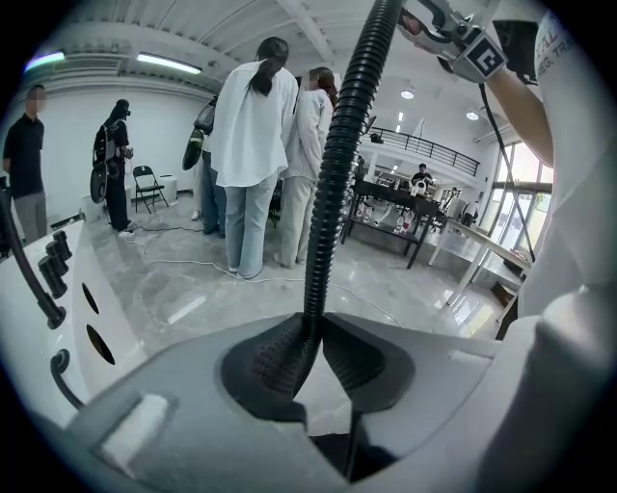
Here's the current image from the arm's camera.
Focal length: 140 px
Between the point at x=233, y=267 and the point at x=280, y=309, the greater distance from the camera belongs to the point at x=233, y=267.
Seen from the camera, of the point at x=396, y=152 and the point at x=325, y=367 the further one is the point at x=396, y=152.
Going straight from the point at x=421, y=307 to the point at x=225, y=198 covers 82.6in.
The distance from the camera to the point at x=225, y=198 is 51.0in.
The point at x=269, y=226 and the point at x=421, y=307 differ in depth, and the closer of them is the point at x=421, y=307.
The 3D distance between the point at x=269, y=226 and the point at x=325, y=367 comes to 67.6in.
